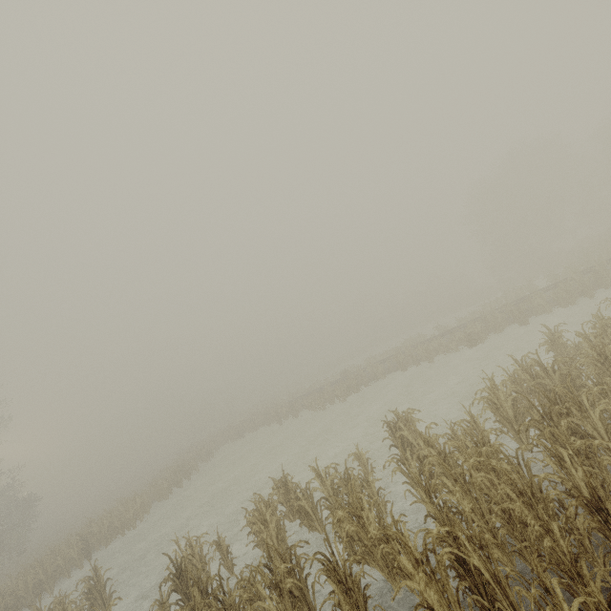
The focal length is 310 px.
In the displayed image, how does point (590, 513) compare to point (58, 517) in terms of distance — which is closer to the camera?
point (590, 513)

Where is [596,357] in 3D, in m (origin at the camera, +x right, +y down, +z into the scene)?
(6.81, 1.22, 7.16)

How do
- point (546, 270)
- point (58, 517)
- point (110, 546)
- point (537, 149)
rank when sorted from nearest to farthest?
point (110, 546)
point (546, 270)
point (537, 149)
point (58, 517)

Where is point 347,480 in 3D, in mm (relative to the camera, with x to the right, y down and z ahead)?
(1230, 5071, 8844)

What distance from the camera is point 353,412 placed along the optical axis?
21.8 metres

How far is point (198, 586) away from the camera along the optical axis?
21.5 feet

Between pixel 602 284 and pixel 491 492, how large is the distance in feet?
62.0

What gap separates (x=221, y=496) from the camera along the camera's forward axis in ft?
60.1

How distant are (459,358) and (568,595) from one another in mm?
18494

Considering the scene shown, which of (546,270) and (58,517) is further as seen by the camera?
(58,517)

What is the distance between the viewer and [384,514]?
8.20 m

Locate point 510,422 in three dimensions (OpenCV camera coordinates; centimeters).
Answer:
(525, 300, 784)

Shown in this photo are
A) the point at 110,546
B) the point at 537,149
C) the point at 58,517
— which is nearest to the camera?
the point at 110,546

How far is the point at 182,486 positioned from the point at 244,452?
5682 mm

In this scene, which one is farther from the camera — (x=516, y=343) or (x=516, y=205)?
(x=516, y=205)

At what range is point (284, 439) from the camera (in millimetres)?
24938

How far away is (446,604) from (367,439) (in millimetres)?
11596

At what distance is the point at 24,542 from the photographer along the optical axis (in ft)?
89.4
